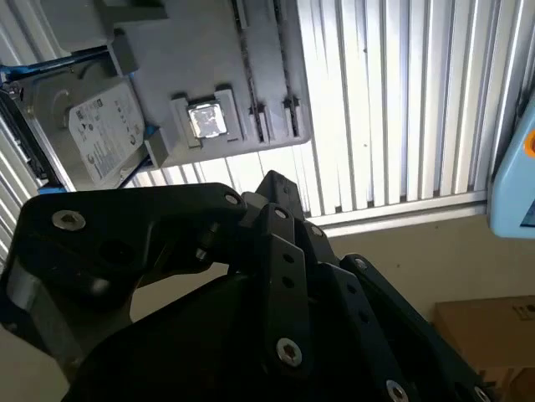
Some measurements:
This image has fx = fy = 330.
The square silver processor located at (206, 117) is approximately three centimetres in width.
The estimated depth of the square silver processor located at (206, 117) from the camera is thirty-four centimetres.
